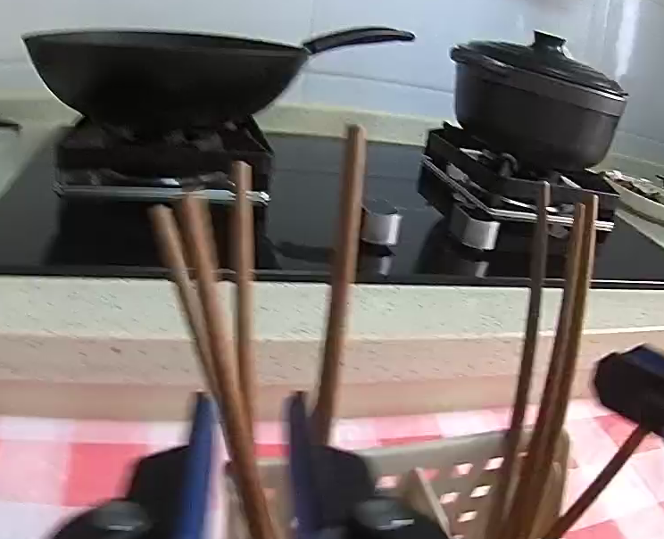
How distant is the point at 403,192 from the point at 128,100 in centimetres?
33.0

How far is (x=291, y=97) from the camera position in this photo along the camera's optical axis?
0.88 metres

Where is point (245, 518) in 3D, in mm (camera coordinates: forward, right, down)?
(162, -26, 80)

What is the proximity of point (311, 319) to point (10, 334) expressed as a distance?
0.20 metres

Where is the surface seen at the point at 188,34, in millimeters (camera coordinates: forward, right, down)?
(674, -183, -317)

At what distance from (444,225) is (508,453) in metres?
0.38

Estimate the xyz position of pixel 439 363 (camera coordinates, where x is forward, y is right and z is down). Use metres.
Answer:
(0.394, 0.079, 0.068)

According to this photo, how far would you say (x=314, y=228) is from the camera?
1.689ft

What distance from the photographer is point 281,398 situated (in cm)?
38.4

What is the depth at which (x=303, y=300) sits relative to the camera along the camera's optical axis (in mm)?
395

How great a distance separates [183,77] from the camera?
446mm

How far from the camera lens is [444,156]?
72.2 centimetres

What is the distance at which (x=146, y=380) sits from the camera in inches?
13.28

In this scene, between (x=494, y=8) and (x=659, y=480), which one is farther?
(x=494, y=8)

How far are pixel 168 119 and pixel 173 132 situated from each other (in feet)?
0.08

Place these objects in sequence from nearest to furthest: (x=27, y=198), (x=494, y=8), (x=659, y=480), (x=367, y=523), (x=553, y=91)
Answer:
(x=367, y=523), (x=659, y=480), (x=27, y=198), (x=553, y=91), (x=494, y=8)

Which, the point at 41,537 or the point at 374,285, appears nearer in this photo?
the point at 41,537

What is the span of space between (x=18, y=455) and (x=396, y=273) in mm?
324

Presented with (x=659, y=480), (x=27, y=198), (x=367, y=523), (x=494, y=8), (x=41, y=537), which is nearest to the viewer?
(x=367, y=523)

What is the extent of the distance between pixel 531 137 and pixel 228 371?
55.2 cm

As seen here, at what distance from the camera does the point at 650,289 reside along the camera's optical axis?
53.3 cm

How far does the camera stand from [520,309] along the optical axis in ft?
1.45

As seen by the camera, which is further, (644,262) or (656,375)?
(644,262)
